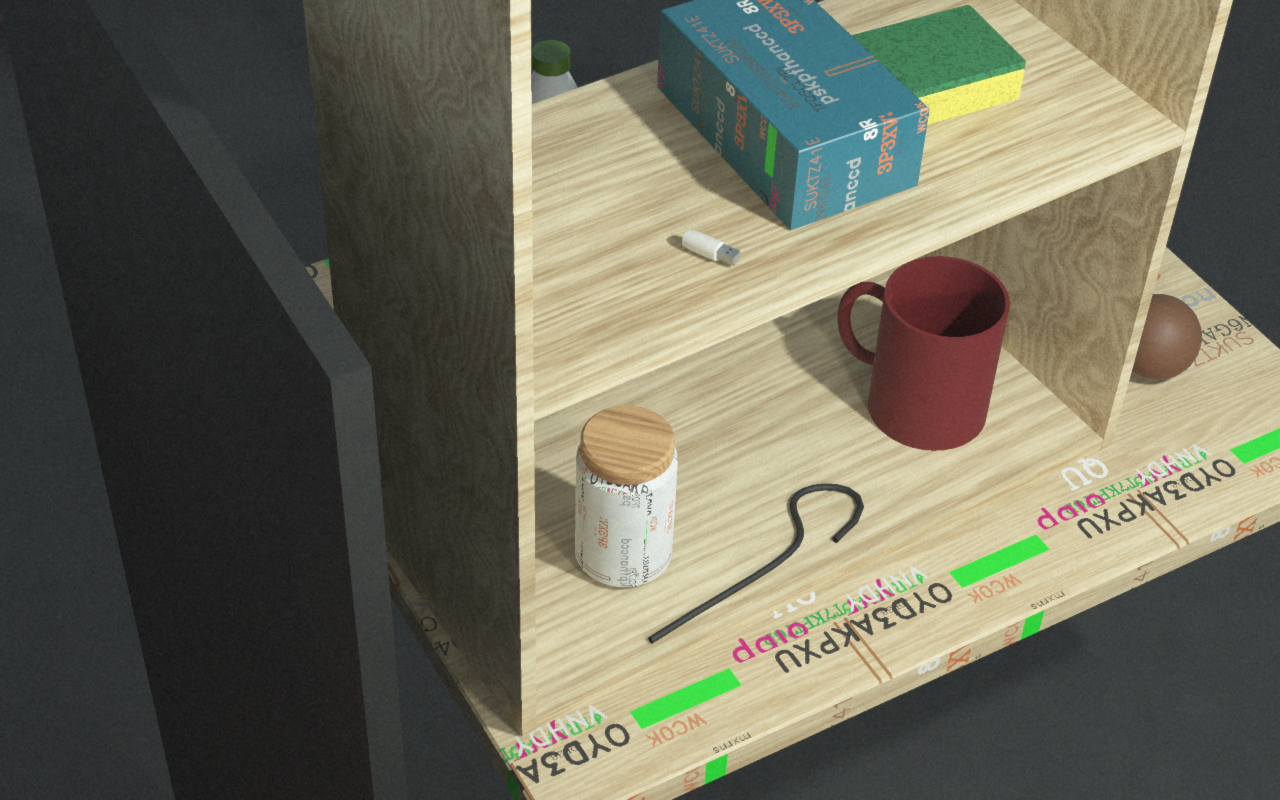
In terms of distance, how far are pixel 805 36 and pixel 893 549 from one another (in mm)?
386

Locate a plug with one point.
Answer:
[710,247]

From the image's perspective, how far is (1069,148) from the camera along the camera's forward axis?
1.345 m

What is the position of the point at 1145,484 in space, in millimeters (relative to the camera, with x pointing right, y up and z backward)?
(375, -63, -1550)

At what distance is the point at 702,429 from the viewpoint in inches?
61.38

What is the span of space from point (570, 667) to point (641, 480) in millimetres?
137

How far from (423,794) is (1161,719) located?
801mm

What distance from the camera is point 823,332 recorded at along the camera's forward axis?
1639mm

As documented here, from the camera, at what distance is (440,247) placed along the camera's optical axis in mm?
1164

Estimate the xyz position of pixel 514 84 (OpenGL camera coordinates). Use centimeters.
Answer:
(-6.0, 15.1, -100.1)

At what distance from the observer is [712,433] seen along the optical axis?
1557mm

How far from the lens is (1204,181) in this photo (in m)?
2.939

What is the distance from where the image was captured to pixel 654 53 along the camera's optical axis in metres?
3.117

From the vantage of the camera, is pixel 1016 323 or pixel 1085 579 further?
pixel 1016 323

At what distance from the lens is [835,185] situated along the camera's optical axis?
127.1 centimetres

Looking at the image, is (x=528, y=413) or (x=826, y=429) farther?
(x=826, y=429)

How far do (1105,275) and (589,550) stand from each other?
1.371 ft

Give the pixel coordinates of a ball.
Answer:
[1167,339]

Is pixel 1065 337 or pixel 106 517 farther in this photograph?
pixel 106 517
